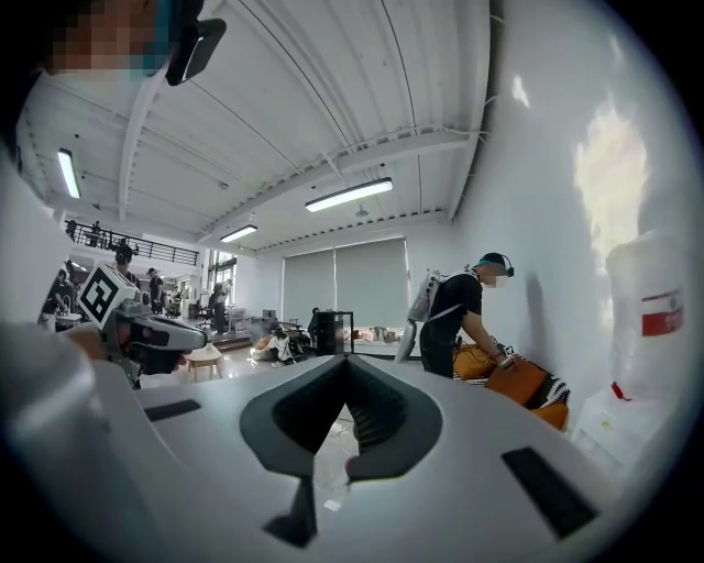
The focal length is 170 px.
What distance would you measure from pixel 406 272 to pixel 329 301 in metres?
1.95

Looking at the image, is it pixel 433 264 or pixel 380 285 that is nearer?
pixel 433 264

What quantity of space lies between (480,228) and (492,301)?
100.1 centimetres

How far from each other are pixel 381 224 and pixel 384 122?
7.534ft

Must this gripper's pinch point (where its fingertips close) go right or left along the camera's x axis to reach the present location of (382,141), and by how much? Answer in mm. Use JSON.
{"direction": "right", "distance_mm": 365}

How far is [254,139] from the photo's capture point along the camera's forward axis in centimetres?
133.2

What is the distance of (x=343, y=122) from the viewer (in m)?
1.29

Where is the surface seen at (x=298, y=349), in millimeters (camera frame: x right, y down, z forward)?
(-992, 1433, 2961)

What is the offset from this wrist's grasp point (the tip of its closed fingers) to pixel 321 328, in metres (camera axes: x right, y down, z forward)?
(-0.523, 0.945, 2.885)

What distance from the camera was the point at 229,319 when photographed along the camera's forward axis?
437.3cm

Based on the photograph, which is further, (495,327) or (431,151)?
(495,327)

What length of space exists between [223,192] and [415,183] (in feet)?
9.80

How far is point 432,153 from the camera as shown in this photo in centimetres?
164.7

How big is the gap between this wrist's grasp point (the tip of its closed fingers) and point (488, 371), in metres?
2.03

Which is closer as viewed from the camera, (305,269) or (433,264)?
(433,264)

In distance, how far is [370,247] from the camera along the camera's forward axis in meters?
3.85

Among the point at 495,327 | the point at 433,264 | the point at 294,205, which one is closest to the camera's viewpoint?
the point at 495,327

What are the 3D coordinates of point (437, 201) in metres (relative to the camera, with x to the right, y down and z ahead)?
(1.633, -1.374, 2.742)

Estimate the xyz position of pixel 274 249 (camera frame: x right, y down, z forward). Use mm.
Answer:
(-2264, -779, 4673)

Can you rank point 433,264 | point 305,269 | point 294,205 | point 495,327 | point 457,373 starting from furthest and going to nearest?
point 305,269 → point 433,264 → point 294,205 → point 495,327 → point 457,373

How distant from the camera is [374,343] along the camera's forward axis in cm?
335.3

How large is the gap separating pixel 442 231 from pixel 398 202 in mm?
1137

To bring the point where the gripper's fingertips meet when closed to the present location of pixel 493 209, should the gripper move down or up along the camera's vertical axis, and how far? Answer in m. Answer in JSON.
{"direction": "up", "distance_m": 0.777}

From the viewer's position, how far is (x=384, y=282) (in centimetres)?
359.7

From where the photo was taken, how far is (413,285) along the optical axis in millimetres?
3232

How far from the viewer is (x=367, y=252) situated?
3.85m

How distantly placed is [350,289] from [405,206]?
2.18 meters
